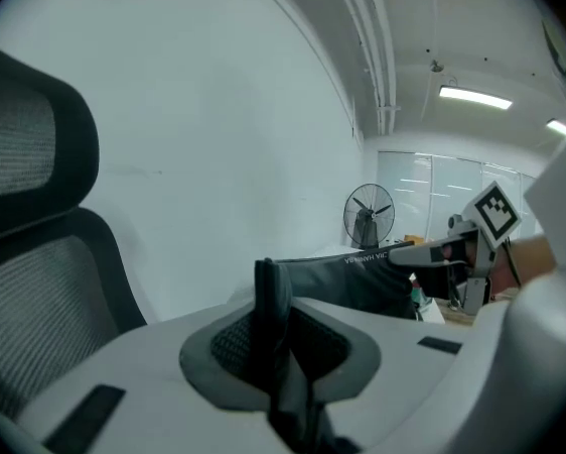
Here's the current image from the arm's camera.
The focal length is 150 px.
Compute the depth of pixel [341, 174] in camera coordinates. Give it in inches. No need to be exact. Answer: 60
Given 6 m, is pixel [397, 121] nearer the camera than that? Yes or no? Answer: Yes.
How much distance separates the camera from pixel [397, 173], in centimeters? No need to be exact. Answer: 271
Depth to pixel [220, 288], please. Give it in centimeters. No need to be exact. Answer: 47
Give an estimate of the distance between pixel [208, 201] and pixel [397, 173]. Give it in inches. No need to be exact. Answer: 144
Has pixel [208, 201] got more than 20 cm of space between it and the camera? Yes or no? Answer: Yes.
